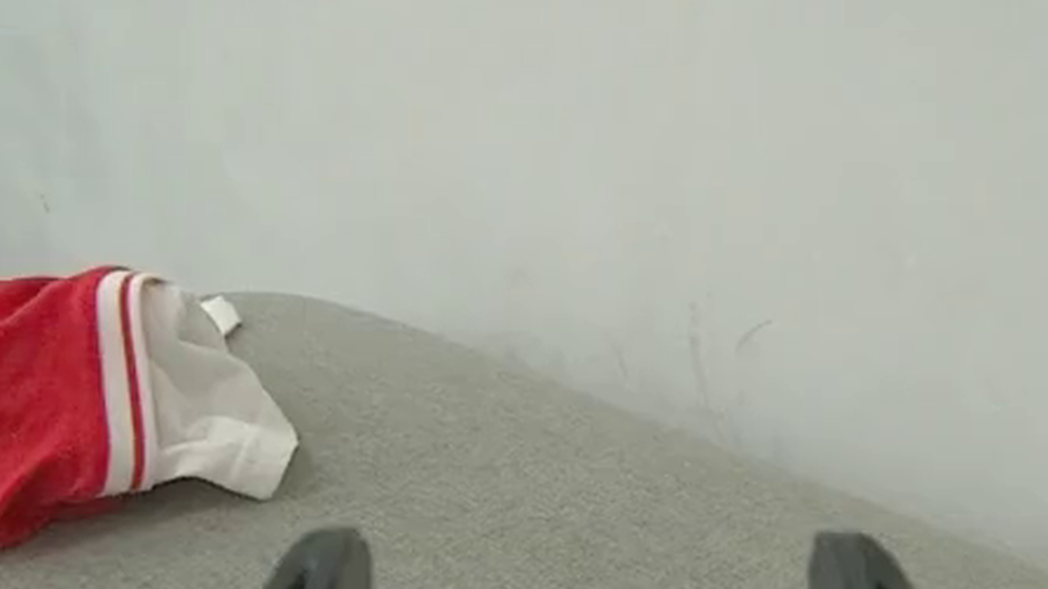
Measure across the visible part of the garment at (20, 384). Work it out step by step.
Real size: about 10.0 cm
Opposite edges: (9, 545), (29, 277)
Apparent size = sqrt((29 - 9)^2 + (545 - 277)^2) = 269 px
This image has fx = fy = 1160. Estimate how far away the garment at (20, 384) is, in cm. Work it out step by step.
Distance = focal length * real size / apparent size = 1160 * 10.0 / 269 = 43.1 cm
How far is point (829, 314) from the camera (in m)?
0.591
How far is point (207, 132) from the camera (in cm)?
93.2
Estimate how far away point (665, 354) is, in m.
0.681
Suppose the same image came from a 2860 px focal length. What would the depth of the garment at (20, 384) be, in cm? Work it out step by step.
Distance = focal length * real size / apparent size = 2860 * 10.0 / 269 = 106.3 cm
